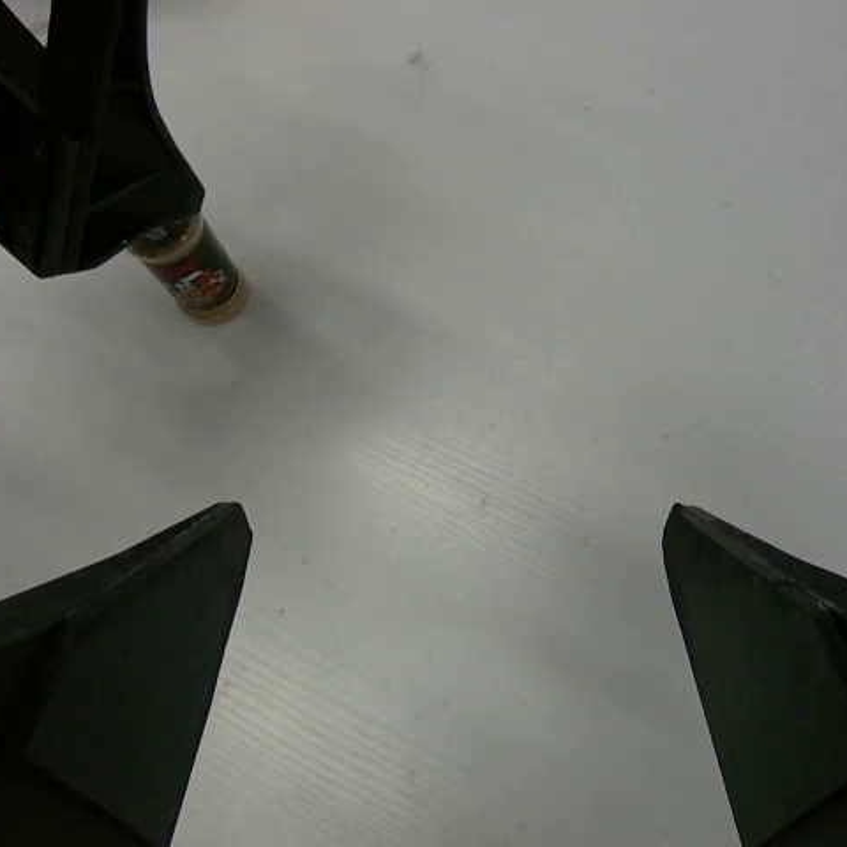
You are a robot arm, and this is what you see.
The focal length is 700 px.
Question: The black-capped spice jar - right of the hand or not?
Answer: Nope

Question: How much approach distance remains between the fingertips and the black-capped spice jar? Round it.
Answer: 19 cm

